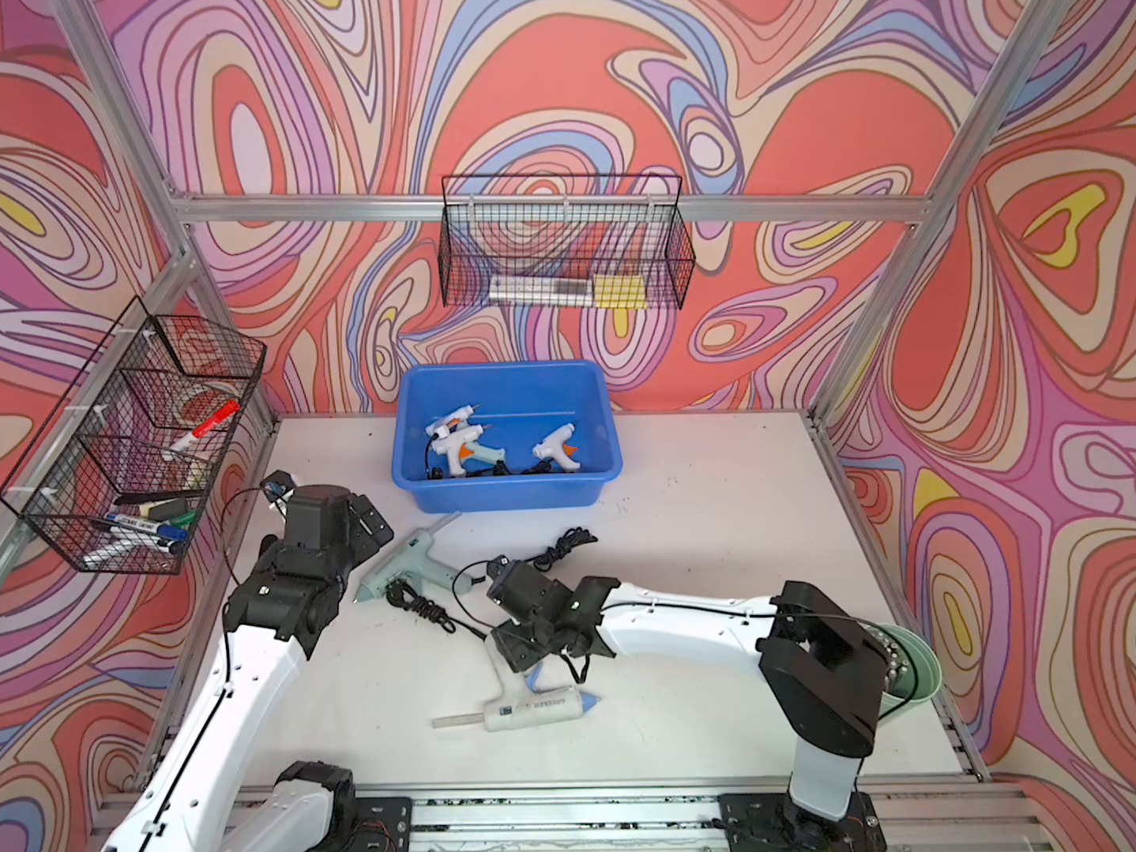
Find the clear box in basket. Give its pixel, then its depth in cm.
(503, 291), 83.8 cm
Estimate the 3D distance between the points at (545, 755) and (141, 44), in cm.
109.7
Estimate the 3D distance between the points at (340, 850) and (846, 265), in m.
1.185
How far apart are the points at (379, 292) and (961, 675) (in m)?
1.133
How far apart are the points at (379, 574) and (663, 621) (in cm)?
52.7
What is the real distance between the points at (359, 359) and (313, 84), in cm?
47.7
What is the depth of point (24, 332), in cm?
65.3
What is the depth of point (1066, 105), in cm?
71.0
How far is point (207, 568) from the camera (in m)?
1.037
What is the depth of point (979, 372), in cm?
83.7
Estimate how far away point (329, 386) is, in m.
1.211
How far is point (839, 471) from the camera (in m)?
1.194
